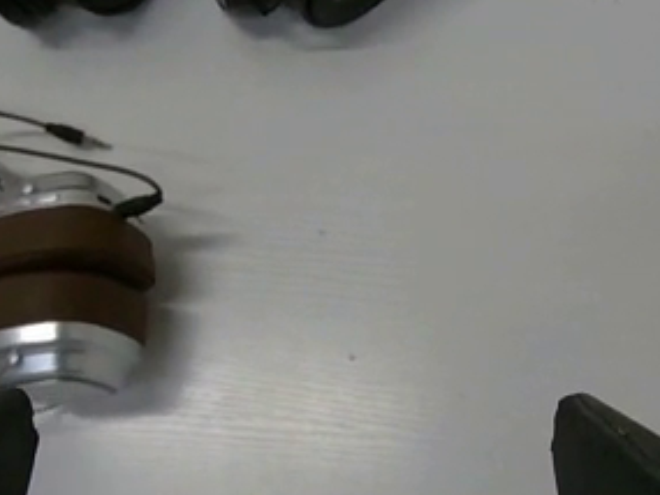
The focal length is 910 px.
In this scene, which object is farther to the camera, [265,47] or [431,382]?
[265,47]

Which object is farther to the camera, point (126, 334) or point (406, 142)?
point (406, 142)

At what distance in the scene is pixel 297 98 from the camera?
46.0cm

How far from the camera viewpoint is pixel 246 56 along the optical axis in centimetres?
47.2

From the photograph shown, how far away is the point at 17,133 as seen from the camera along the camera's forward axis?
0.489 metres

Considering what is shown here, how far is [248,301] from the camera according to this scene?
1.427 ft

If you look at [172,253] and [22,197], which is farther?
[172,253]

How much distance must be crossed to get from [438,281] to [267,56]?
148 mm

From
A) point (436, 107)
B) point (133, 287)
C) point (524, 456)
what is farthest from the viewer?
point (436, 107)

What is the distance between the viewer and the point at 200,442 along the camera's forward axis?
42.0cm

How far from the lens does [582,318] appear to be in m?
0.401

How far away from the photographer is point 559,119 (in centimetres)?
42.9

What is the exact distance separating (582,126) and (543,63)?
1.46 inches

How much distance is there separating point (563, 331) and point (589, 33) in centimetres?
14.5

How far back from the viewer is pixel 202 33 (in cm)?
48.1

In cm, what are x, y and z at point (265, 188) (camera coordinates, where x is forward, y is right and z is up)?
(45.0, -3.2, 2.9)

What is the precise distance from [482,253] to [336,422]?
102 mm

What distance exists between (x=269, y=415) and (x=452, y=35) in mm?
204

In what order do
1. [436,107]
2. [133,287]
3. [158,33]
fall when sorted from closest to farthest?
[133,287] < [436,107] < [158,33]

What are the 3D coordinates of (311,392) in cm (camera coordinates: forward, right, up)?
(41.7, -0.9, -6.7)

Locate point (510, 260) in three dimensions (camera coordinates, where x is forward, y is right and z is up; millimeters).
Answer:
(415, 82, -6)

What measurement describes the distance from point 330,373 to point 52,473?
14.4 centimetres

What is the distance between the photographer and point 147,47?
486 mm
